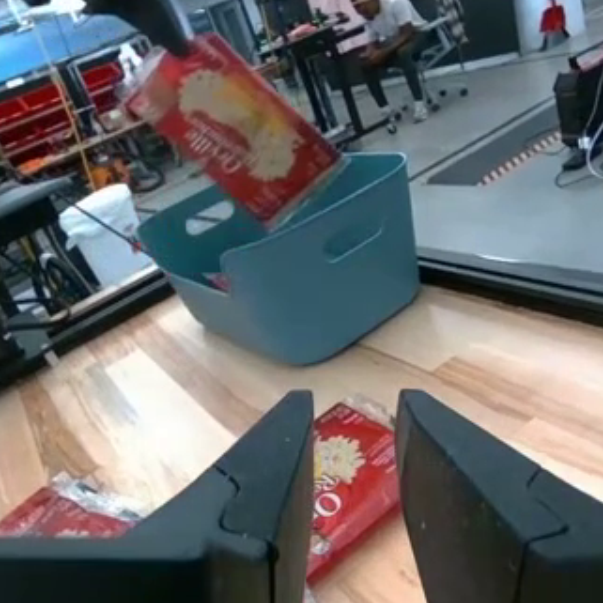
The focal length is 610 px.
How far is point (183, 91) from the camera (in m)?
0.481
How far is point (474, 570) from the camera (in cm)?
7.2
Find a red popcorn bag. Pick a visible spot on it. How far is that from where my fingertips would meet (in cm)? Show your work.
Where the fingertips would meet: pixel (355, 416), depth ≈ 10.9 cm
Red popcorn bag: pixel (209, 104), depth ≈ 48.5 cm
Ahead = object depth - fingertip depth = 48.5 - 10.9 = 37.6 cm
Right of the fingertips ≈ -8.0 cm
Down from the fingertips ≈ -18.4 cm
Distance = sqrt(ahead^2 + right^2 + down^2) = sqrt(37.6^2 + (-8.0)^2 + (-18.4)^2) = 42.6 cm
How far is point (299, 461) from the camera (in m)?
0.079
